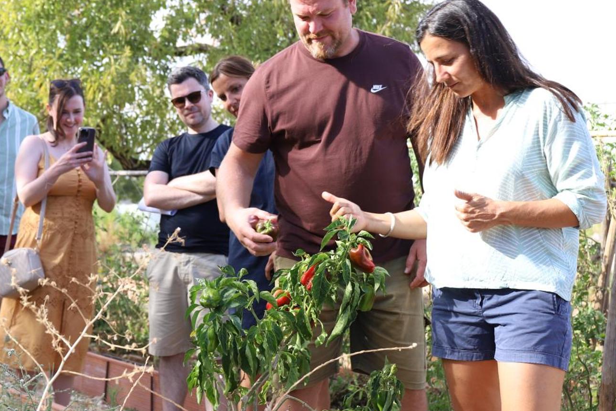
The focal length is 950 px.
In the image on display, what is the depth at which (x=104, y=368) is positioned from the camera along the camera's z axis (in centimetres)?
619

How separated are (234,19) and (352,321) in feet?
46.7

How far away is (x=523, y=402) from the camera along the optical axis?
2.59 meters

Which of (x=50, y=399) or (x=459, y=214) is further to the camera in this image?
(x=50, y=399)

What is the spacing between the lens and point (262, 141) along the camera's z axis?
3.34 m

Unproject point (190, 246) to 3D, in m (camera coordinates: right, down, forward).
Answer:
(-0.56, 0.20, 4.52)

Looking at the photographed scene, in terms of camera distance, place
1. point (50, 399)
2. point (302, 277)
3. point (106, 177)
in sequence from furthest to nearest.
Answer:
point (106, 177) → point (50, 399) → point (302, 277)

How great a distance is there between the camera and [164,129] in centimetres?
1624

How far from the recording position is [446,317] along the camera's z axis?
287 cm

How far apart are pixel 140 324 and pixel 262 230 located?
4.42m

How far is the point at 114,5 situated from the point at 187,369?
39.7 feet

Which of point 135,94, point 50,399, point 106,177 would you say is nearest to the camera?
point 50,399

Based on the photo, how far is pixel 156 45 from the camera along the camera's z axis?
15780 millimetres

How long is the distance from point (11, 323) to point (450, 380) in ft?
8.39

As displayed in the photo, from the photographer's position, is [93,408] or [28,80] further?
[28,80]

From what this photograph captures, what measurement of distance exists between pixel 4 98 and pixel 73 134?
0.80 metres

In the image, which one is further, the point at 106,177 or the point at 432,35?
the point at 106,177

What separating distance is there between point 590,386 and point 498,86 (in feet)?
7.36

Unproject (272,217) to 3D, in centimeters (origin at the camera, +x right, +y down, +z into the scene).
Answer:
(-12, 4, 305)

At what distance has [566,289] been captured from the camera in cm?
267

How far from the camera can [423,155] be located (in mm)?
3200

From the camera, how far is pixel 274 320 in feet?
8.54

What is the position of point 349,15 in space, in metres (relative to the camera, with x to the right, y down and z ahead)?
(0.14, -0.65, 3.26)
